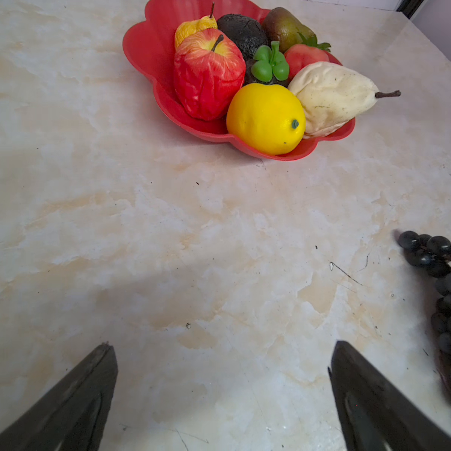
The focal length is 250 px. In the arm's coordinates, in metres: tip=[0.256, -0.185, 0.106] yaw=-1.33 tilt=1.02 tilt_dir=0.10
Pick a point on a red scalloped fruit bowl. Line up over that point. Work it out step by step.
Red scalloped fruit bowl: at (147, 44)
Spot straight below the gripper: (189, 367)
Gap right in the image ≈ -0.064 m
Gap up in the image ≈ 0.267 m
Image right, in the arm's axes = (cos(yaw), sin(yaw)) = (cos(-1.33), sin(-1.33)) = (0.238, -0.971)
Image up, in the arm's axes = (-sin(yaw), cos(yaw)) = (0.971, 0.238)
Move = gap right × image right + gap up × image up = -0.064 × (0.238, -0.971) + 0.267 × (0.971, 0.238) = (0.244, 0.126) m
Target = tip + move = (0.256, -0.185) + (0.244, 0.126) = (0.500, -0.059) m
Distance to move = √(0.244² + 0.126²) = 0.275 m
Lined up to begin with (within 0.02 m)? 0.275 ≥ 0.02, so no
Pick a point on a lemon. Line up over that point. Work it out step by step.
Lemon: at (265, 113)
Spot straight below the gripper: (189, 367)
Gap right in the image ≈ 0.045 m
Gap up in the image ≈ 0.172 m
Image right, in the arm's axes = (cos(yaw), sin(yaw)) = (cos(-1.33), sin(-1.33)) = (0.238, -0.971)
Image up, in the arm's axes = (-sin(yaw), cos(yaw)) = (0.971, 0.238)
Move = gap right × image right + gap up × image up = 0.045 × (0.238, -0.971) + 0.172 × (0.971, 0.238) = (0.178, -0.003) m
Target = tip + move = (0.256, -0.185) + (0.178, -0.003) = (0.434, -0.188) m
Distance to move = √(0.178² + (-0.003)²) = 0.178 m
Lined up to begin with (within 0.02 m)? 0.178 ≥ 0.02, so no
